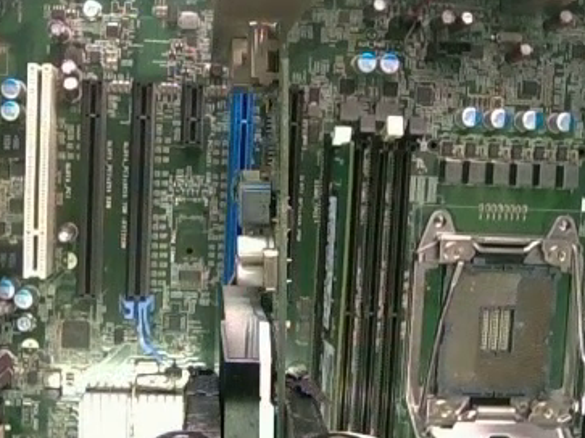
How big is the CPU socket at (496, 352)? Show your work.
Physical size ≈ 8.7 cm
Opposite edges: (493, 437), (501, 236)
Size in the image = √((501 - 493)² + (437 - 236)²) = 201 px
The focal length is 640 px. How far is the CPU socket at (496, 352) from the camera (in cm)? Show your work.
Depth = focal length · physical size / size in the image = 640 · 8.7 / 201 = 27.7 cm
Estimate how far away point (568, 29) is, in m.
0.271
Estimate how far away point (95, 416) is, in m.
0.270
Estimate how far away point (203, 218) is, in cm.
27.0
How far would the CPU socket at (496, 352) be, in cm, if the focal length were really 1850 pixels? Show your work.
Depth = focal length · physical size / size in the image = 1850 · 8.7 / 201 = 80.1 cm
